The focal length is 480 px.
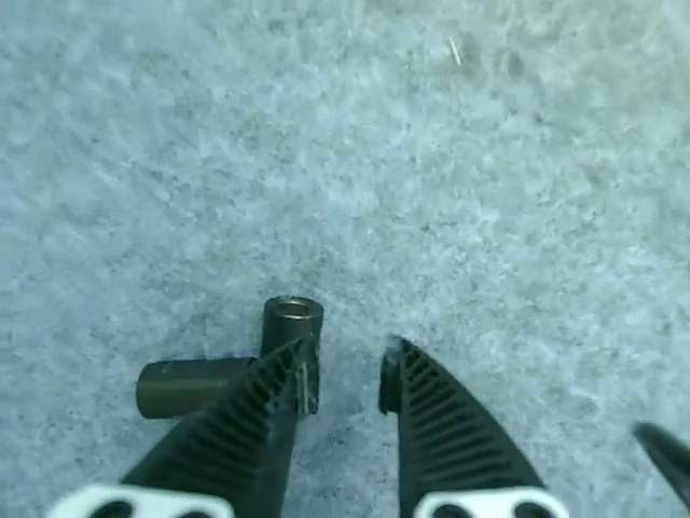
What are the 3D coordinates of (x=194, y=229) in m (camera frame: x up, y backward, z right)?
(0.009, -0.152, -0.051)

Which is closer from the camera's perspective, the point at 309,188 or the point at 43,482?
the point at 309,188

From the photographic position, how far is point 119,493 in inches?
2.79

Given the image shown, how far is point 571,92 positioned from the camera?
0.139 m

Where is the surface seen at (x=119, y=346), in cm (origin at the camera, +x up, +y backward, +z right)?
(-2.9, -16.1, -7.9)

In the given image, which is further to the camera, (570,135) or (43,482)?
(43,482)

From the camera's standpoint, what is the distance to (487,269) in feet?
0.492

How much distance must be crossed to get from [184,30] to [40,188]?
6.6 cm

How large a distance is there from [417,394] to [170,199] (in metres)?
0.096

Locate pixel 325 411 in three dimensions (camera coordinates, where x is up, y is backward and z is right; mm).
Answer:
(-51, -163, -11)

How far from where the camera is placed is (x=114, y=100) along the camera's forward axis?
0.145m

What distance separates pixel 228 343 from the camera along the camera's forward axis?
159mm

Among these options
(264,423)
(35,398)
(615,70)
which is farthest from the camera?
(35,398)

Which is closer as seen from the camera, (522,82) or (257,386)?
(257,386)

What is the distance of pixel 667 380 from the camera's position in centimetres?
15.4

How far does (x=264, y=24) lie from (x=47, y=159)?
7.8 cm

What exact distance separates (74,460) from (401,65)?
17.1 centimetres

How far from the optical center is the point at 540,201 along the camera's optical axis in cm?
14.5

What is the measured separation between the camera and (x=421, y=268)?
0.151 metres

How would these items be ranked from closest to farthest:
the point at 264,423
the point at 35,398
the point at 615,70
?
the point at 264,423 < the point at 615,70 < the point at 35,398

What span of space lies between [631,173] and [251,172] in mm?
112

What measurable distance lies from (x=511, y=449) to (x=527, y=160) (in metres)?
0.086

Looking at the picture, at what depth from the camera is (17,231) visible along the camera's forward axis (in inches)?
6.08
